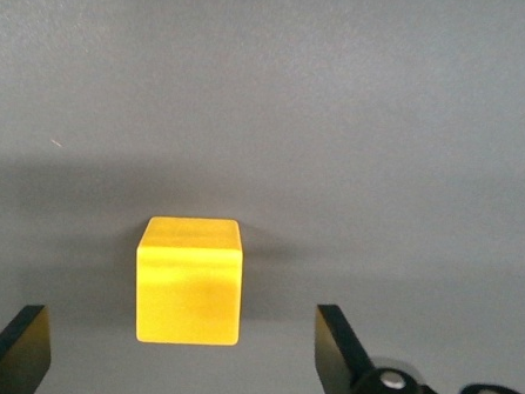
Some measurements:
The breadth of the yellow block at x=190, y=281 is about 5.0 centimetres.
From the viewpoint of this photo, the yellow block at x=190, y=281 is 21.2 centimetres away.
